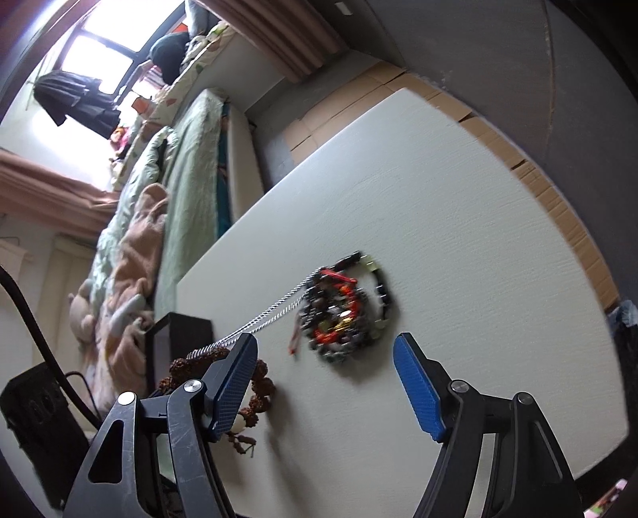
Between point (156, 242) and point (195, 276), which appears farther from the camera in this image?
point (156, 242)

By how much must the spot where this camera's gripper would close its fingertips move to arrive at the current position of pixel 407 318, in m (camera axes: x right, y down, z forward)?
(0.053, -0.008, 0.021)

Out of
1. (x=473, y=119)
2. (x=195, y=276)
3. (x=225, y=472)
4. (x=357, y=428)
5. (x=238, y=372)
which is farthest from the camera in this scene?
(x=473, y=119)

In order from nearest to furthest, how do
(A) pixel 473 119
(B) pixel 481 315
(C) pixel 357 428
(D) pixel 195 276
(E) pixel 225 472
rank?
(B) pixel 481 315
(C) pixel 357 428
(E) pixel 225 472
(D) pixel 195 276
(A) pixel 473 119

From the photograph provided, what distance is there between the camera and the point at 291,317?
207 mm

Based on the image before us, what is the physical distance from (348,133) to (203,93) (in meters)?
1.34

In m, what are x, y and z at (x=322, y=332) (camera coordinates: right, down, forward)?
(0.000, 0.042, 0.176)

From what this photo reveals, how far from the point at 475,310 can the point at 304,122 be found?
4.040ft

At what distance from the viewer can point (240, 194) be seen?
73.5 cm

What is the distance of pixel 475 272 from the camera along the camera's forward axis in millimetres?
129

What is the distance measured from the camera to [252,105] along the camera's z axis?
4.348 ft

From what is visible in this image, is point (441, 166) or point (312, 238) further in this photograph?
point (312, 238)

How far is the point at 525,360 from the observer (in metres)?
0.10

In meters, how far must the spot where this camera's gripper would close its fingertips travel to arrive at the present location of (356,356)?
0.05

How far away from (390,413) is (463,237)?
0.12 meters

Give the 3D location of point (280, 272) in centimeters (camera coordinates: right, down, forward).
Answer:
(-4.0, -0.2, 22.8)

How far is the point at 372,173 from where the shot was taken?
0.19 m

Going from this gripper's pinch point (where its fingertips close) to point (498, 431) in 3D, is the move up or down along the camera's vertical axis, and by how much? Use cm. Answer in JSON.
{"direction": "down", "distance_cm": 1.8}

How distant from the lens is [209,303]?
0.29 meters

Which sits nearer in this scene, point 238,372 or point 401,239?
point 238,372

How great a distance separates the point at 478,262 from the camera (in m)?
0.13

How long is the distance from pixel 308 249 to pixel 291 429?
0.16 meters

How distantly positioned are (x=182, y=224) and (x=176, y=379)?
418 mm

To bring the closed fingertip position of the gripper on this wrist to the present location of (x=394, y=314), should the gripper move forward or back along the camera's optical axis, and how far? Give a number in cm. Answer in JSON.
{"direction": "forward", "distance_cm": 2.7}

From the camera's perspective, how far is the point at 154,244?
1.524 feet

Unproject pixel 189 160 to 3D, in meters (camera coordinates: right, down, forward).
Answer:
(-0.405, -0.347, 0.611)

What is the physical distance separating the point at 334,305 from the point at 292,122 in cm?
126.9
